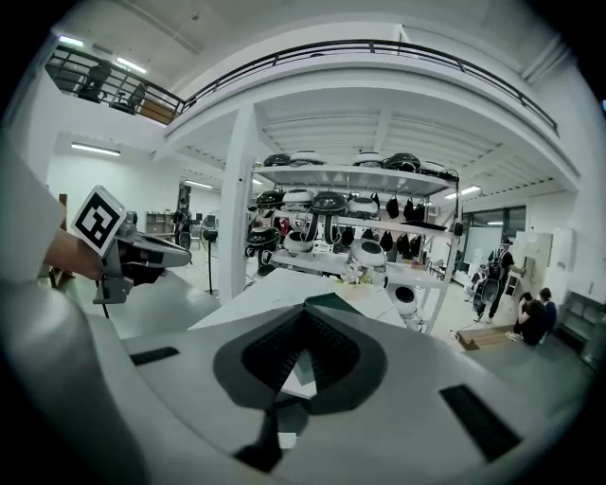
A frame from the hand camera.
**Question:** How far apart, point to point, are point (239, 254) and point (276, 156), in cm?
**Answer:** 112.1

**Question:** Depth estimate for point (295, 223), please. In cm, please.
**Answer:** 116.8

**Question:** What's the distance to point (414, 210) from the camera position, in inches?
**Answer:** 57.7

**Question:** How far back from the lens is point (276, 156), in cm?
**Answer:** 138.6

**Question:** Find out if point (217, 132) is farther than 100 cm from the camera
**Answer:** Yes

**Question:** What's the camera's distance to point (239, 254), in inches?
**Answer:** 58.5

